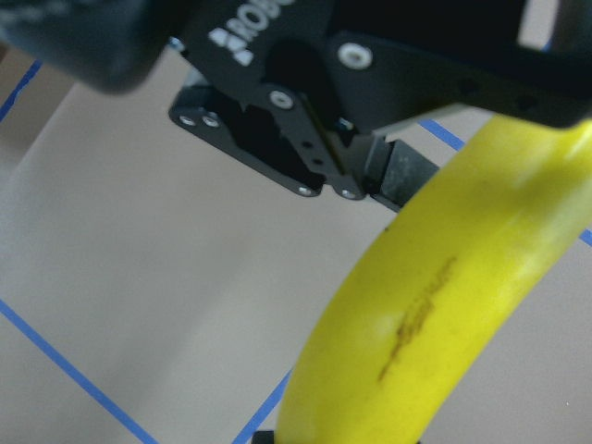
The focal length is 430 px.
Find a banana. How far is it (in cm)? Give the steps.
Location: (440, 279)
Edge pixels: (377, 238), (495, 331)
Span in pixels = √((495 - 377)² + (331 - 238)²) = 150 px
Physical span ≈ 4.2 cm
Distance = focal length × physical span / span in pixels = 430 × 4.2 / 150 = 12.0 cm
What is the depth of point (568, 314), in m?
0.365
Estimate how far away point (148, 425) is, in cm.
40.9
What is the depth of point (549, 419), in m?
0.364
